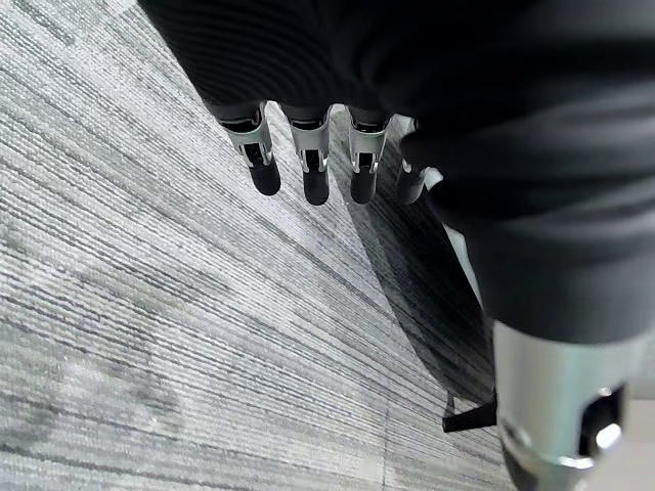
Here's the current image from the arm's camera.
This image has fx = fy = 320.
1. Which is closer to the camera if you compare pixel (424, 329) and pixel (277, 436)? Answer in a sentence.
Pretty sure it's pixel (277, 436).
2. Which sits in front relative to the camera, pixel (382, 249) or pixel (124, 95)? Tell me briefly.
Closer: pixel (124, 95)
3. Between pixel (310, 16) and pixel (363, 158), what's closest to the camera? Tell me briefly.
Going with pixel (310, 16).
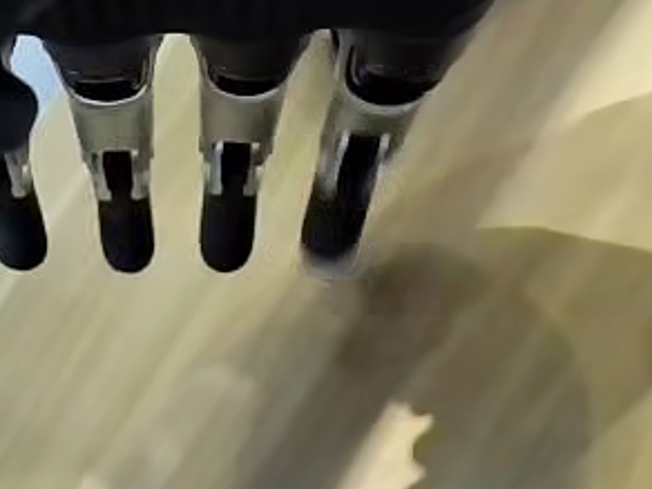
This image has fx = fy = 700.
4. Which is closer to the camera if you compare pixel (5, 83) and pixel (164, 14)? Answer in a sentence.
Pretty sure it's pixel (5, 83).
5. Which sits in front relative to the camera, pixel (130, 7) or pixel (639, 427)? Tell me briefly.
Closer: pixel (130, 7)
6. Between pixel (472, 21) and pixel (119, 244), what's closest to the camera? Tell me briefly.
Going with pixel (472, 21).
